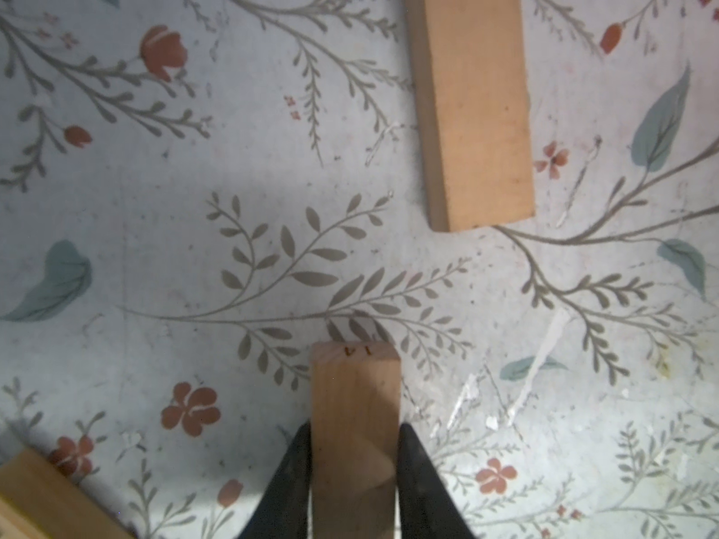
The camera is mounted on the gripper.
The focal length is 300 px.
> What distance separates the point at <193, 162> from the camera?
Maybe 8 centimetres.
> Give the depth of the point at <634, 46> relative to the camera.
About 9 centimetres.
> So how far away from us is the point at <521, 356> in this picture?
I'd say 10 centimetres.
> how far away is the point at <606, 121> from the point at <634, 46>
About 2 centimetres.
